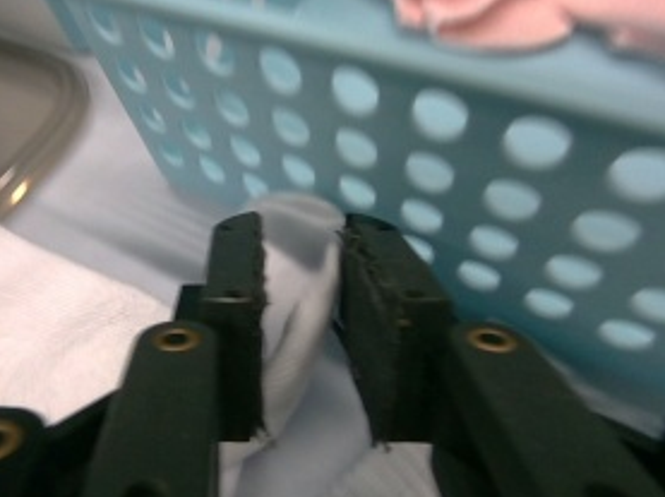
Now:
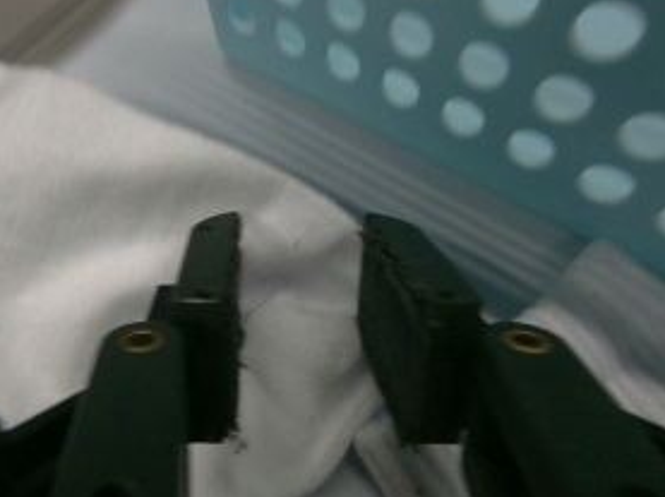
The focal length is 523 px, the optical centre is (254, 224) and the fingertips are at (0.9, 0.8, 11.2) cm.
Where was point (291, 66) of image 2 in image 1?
[218, 189]
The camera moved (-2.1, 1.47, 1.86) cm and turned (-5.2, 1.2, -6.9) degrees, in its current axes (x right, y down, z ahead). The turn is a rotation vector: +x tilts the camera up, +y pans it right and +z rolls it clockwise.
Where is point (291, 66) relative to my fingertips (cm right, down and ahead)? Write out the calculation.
Same point in image 1: (218, 189)
Lens distortion: small
Without the rotation = (218, 189) rotated by (5.2, -1.2, 6.9) degrees = (214, 136)
Parallax in x = 214 − 291 = -77 px
Pixels from centre = 214 − 254 = -40 px
Depth = (focal length × move right − pixels from centre × move ahead) ÷ parallax = (523 × (-2.1) − (-40) × 1.86) ÷ (-77) = (-1098.3 − (-74.4)) ÷ (-77) = -1023.9 ÷ (-77) = 13.3 cm
Right of the camera = (x − centre x) × depth ÷ focal length = (291 − 254) × 13.3 ÷ 523 = 0.9 cm
Down from the camera = (y − centre y) × depth ÷ focal length = (66 − 224) × 13.3 ÷ 523 = -4.0 cm
Offset = (right, down, depth) − fingertips = (0.9, -4.0, 13.3) − (0.9, 0.8, 11.2) = (0.0, -4.8, 2.1) cm
Between the fingers? no
